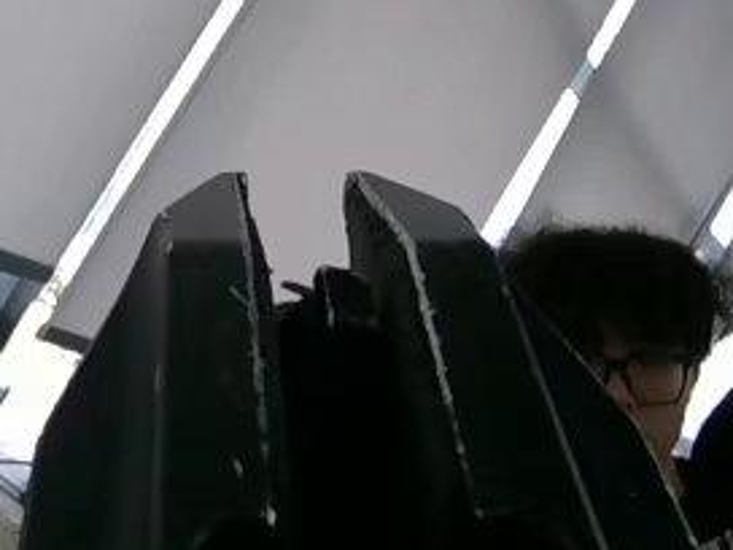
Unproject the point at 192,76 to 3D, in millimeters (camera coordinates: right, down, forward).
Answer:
(-248, -283, 1486)

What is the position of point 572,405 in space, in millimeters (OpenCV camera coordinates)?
(13, 8, 71)

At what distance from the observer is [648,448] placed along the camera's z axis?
0.071 meters

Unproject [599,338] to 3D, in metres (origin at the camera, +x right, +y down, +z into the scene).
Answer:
(0.228, 0.059, 1.118)

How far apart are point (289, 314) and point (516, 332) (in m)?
0.017

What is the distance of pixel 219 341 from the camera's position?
68 millimetres

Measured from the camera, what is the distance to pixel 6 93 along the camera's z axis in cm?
123.3

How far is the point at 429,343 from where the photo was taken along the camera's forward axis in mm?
71

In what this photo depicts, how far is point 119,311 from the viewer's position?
73 mm

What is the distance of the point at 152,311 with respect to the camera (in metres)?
0.070

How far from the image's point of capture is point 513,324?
7.4 cm

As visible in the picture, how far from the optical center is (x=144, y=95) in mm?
1441

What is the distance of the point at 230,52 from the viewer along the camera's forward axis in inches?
60.21
